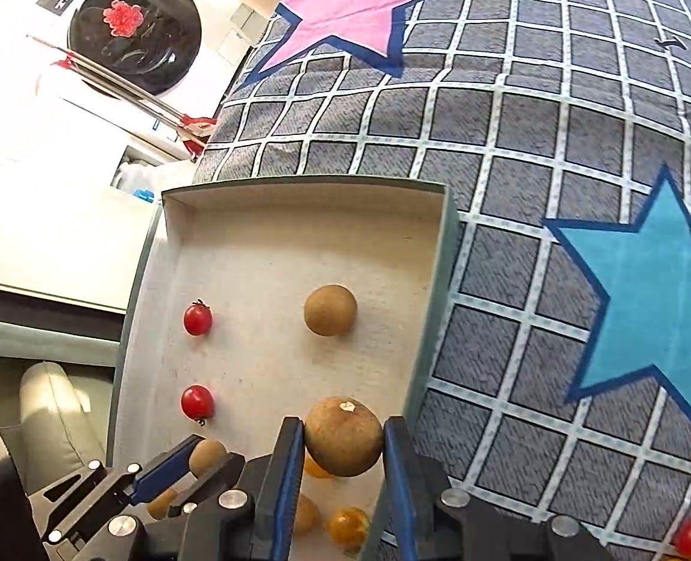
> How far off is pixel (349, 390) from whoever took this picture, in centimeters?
Approximately 18.8 centimeters.
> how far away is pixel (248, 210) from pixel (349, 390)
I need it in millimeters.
Best guess: 141 millimeters.
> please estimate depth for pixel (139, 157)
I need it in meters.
I'd say 1.045 meters.
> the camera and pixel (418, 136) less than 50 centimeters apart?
Yes.
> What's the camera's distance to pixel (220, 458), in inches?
It's about 6.9 inches away.
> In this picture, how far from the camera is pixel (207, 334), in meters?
Looks like 0.240 meters.
